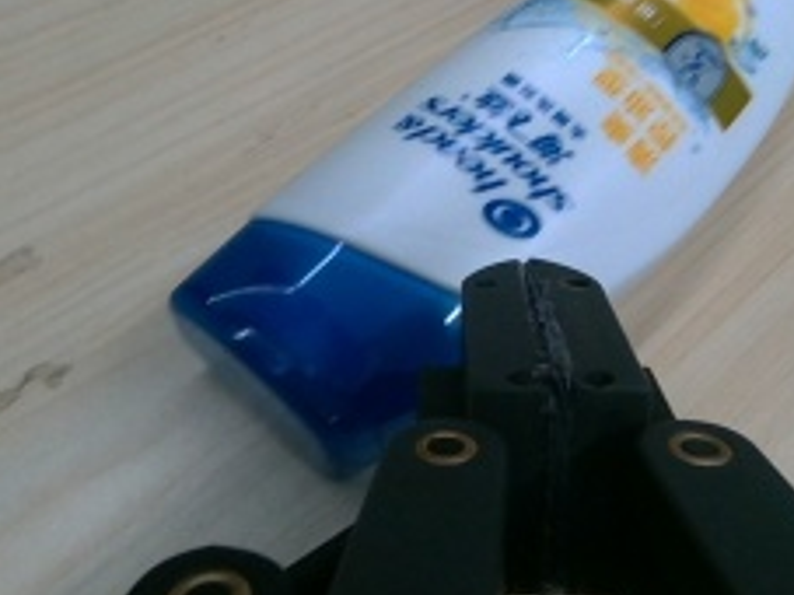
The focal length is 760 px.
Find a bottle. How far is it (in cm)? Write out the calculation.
Pixel: (564, 145)
Edges: (449, 63), (625, 285)
Size in the image = sqrt((625 - 449)^2 + (285 - 63)^2) = 283 px
Physical size: about 5.4 cm
Distance = focal length * physical size / size in the image = 760 * 5.4 / 283 = 14.5 cm
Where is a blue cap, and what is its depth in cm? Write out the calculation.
Pixel: (327, 320)
Edges: (262, 387), (382, 260)
Size in the image = sqrt((382 - 262)^2 + (387 - 260)^2) = 175 px
Physical size: about 2.8 cm
Distance = focal length * physical size / size in the image = 760 * 2.8 / 175 = 12.2 cm
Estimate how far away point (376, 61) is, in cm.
18.8
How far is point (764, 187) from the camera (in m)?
0.181
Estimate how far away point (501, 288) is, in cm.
9.8
